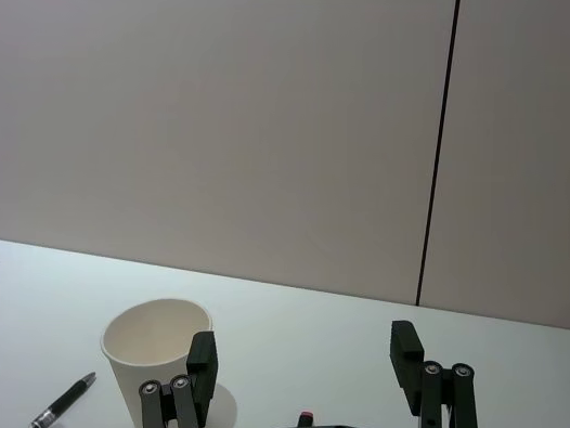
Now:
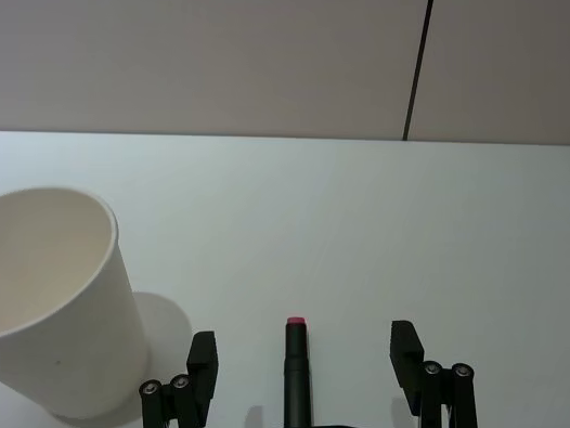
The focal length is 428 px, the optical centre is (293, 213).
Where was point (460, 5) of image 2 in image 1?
[449, 218]
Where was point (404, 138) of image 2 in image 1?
[416, 304]
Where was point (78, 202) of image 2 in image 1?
[193, 309]
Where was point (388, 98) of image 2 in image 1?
[403, 272]
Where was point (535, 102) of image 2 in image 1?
[515, 288]
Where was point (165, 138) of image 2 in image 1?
[243, 281]
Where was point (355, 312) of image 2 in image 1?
[353, 422]
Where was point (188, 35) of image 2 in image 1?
[270, 217]
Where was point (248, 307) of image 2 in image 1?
[278, 404]
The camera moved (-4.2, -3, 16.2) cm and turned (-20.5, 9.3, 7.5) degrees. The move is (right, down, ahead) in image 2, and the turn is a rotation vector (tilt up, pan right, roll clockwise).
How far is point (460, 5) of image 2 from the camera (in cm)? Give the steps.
Same point in image 1: (449, 218)
Lens distortion: small
Without the rotation = (449, 218) rotated by (20.5, -9.3, -7.5) degrees = (371, 45)
Parallax in x = 371 − 460 = -89 px
Pixels from centre = 371 − 293 = 78 px
Depth = (focal length × move right − pixels from centre × move ahead) ÷ parallax = (428 × (-4.2) − 78 × 16.2) ÷ (-89) = (-1797.6 − 1263.6) ÷ (-89) = -3061.2 ÷ (-89) = 34.4 cm
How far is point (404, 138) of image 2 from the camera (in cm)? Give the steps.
Same point in image 1: (416, 304)
Lens distortion: small
Without the rotation = (416, 304) rotated by (20.5, -9.3, -7.5) degrees = (343, 137)
Parallax in x = 343 − 404 = -61 px
Pixels from centre = 343 − 293 = 50 px
Depth = (focal length × move right − pixels from centre × move ahead) ÷ parallax = (428 × (-4.2) − 50 × 16.2) ÷ (-61) = (-1797.6 − 810) ÷ (-61) = -2607.6 ÷ (-61) = 42.7 cm
